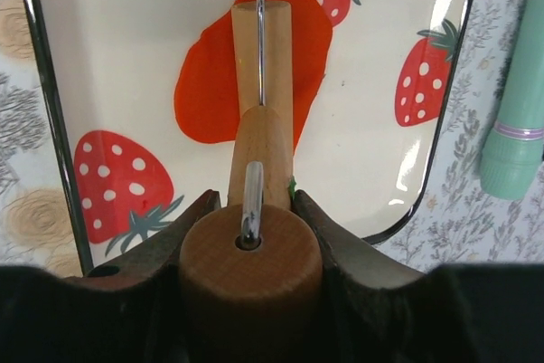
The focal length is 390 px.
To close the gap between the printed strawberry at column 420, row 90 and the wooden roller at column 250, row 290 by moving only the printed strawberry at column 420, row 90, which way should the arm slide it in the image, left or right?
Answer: left
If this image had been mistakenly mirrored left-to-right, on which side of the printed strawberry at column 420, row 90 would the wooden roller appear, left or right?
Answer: right
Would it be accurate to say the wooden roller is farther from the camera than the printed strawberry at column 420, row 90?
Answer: no
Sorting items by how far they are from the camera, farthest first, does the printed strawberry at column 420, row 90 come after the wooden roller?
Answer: no
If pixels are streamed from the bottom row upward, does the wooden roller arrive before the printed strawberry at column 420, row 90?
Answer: yes
